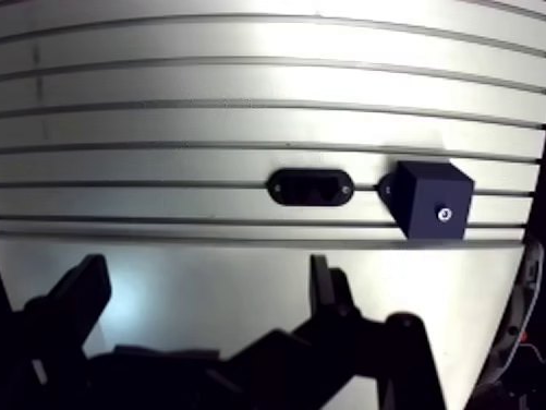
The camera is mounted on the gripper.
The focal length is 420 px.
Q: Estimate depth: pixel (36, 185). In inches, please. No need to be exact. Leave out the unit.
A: 20
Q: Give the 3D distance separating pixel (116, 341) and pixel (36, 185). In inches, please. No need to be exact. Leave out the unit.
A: 10
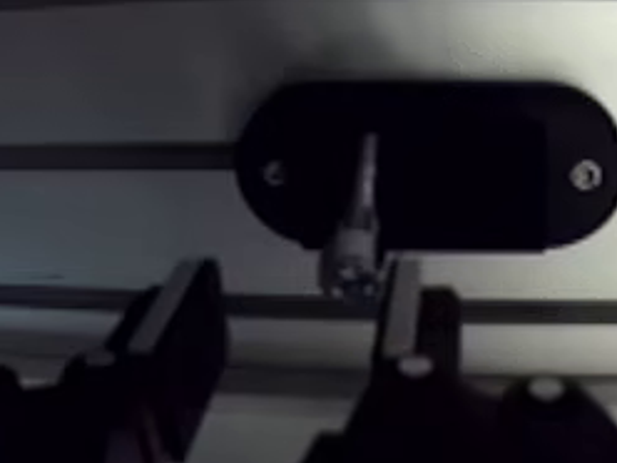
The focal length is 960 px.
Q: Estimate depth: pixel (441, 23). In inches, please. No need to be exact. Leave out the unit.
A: 9
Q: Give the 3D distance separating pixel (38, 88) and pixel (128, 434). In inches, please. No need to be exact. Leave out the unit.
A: 6
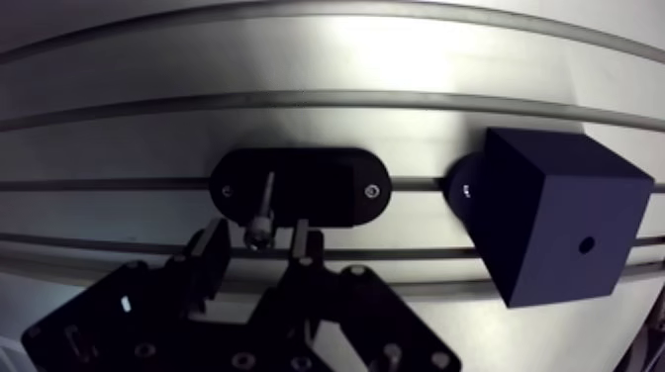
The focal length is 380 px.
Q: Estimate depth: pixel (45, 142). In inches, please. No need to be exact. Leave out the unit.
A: 8
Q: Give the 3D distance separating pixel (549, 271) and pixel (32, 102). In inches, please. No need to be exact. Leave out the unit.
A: 13
